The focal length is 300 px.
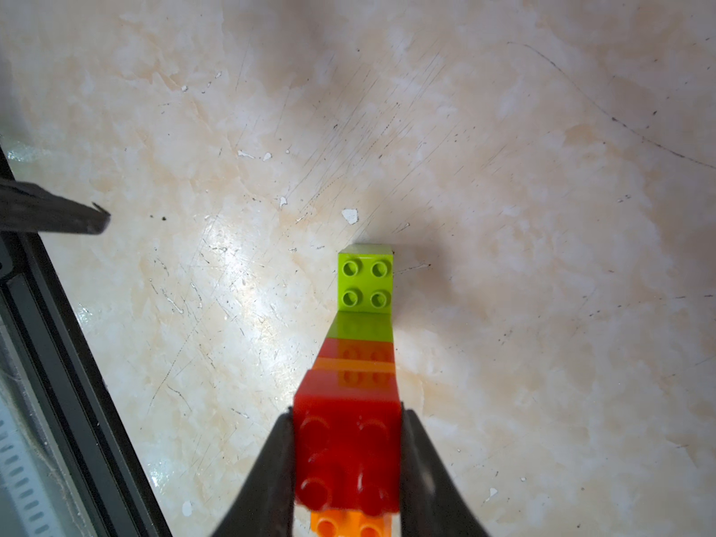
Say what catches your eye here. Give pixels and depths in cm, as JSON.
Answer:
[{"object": "top red brick", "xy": [347, 453], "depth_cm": 8.8}]

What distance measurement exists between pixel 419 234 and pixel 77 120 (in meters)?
0.306

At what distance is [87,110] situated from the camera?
24.3 cm

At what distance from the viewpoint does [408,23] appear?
0.714ft

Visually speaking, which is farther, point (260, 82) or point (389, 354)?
point (260, 82)

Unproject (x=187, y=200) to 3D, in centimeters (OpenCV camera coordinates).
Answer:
(-14.2, -5.3, 24.1)

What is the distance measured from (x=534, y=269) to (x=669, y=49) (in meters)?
0.158

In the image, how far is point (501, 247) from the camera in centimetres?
22.4

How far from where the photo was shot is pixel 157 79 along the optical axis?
0.236 metres

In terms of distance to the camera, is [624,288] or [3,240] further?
[3,240]

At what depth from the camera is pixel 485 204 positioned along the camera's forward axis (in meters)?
0.223

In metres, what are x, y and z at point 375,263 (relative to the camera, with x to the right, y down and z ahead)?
(0.009, -0.003, 0.168)

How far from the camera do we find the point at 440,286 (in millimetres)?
229

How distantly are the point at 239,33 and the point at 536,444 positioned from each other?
37.0cm

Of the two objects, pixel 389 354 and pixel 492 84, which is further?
pixel 492 84

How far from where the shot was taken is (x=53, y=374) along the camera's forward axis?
263mm

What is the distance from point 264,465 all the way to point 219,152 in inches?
9.00

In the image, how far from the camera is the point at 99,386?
263mm
